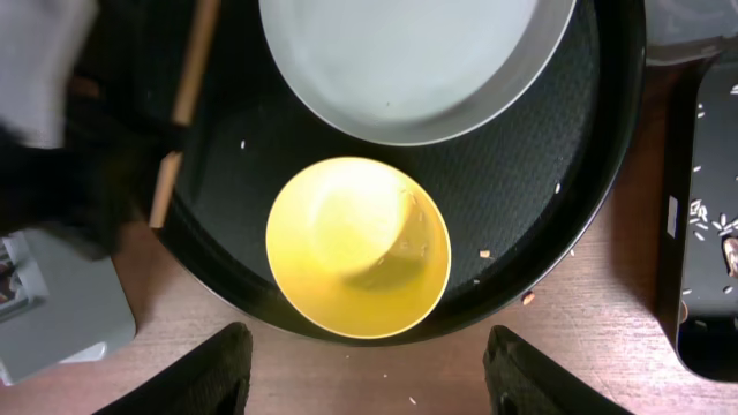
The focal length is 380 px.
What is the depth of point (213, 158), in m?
0.300
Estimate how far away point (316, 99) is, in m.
0.261
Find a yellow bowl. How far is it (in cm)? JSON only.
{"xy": [359, 249], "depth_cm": 28.5}
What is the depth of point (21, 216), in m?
0.163
